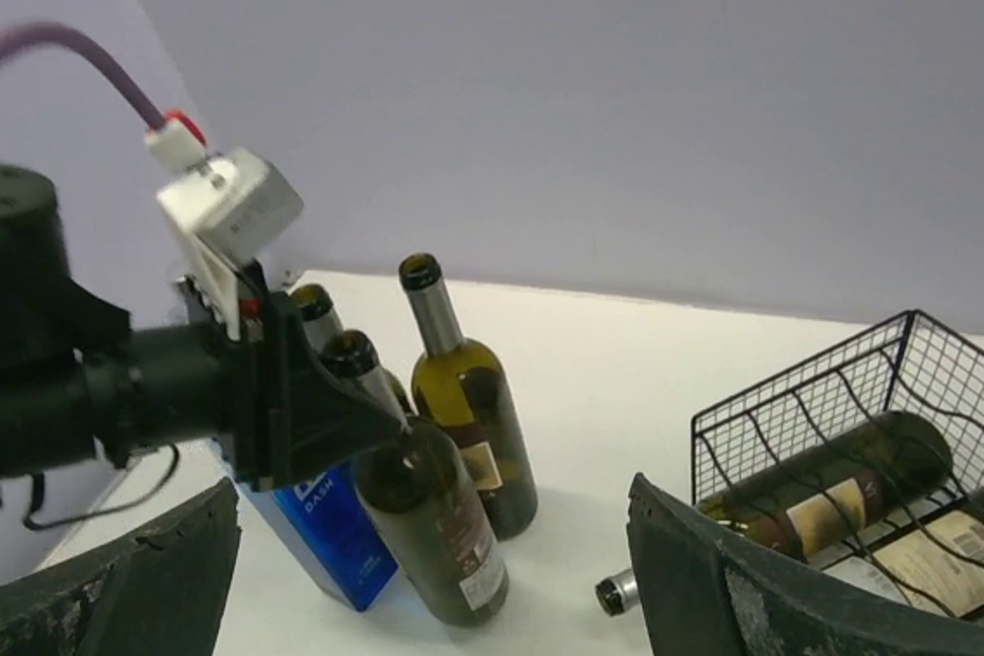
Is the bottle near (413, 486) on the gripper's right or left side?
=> left
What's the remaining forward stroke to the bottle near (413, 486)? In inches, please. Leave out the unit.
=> 6.2
